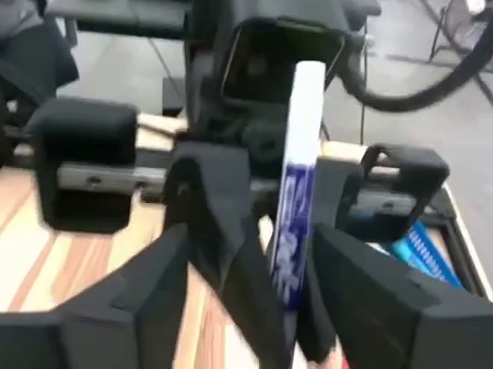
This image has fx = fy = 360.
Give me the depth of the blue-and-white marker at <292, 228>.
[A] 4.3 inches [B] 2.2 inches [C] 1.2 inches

[A]

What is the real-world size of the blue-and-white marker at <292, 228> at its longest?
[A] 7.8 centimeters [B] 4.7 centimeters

[A]

